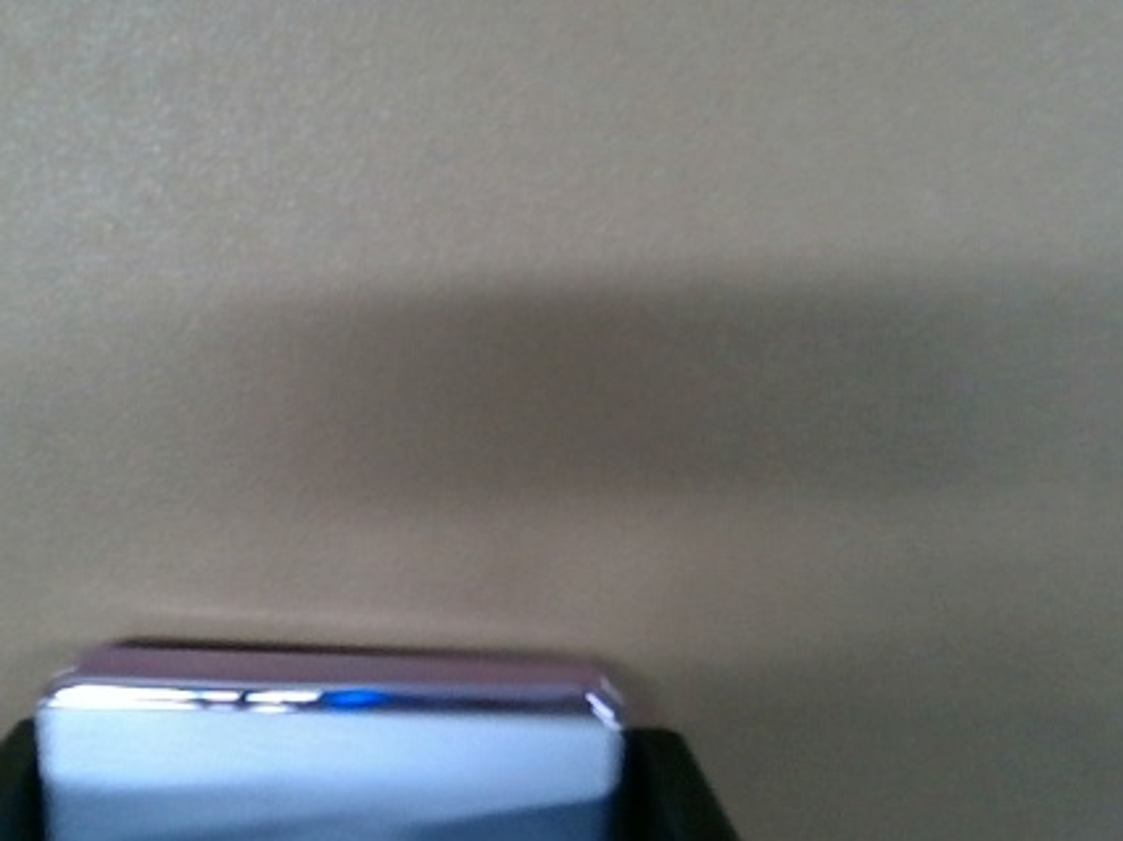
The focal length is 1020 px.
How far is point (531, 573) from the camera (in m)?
0.14
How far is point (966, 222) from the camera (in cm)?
13.4
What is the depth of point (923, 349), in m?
0.14
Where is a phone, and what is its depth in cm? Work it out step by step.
Position in the image: (296, 831)
Endpoints: (46, 829), (607, 829)
Apparent size = 607 - 46 = 561 px
Real size ~ 7.1 cm
Depth = focal length * real size / apparent size = 1020 * 7.1 / 561 = 12.9 cm
